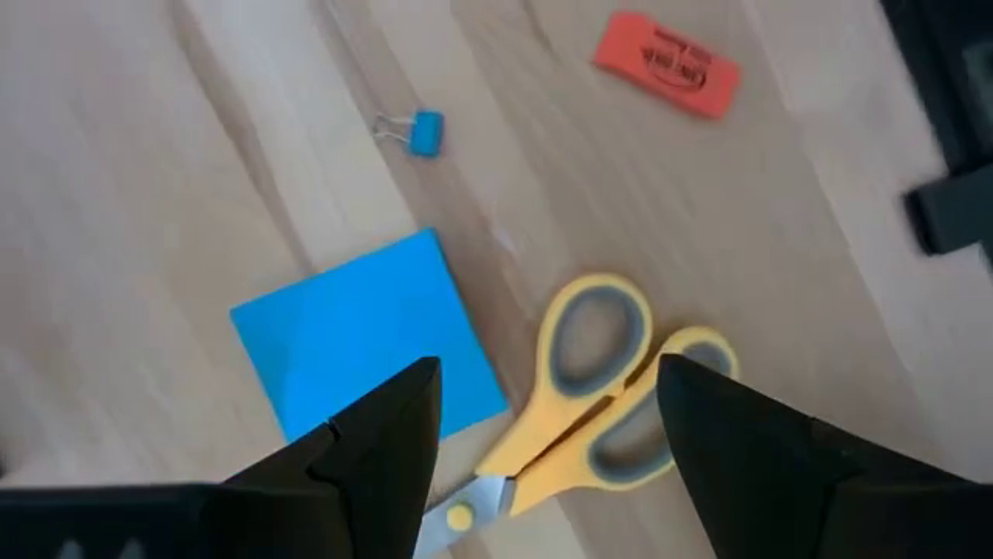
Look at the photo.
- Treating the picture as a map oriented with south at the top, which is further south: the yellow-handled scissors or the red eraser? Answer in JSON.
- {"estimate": "the red eraser"}
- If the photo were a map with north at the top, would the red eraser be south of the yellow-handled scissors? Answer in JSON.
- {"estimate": "no"}
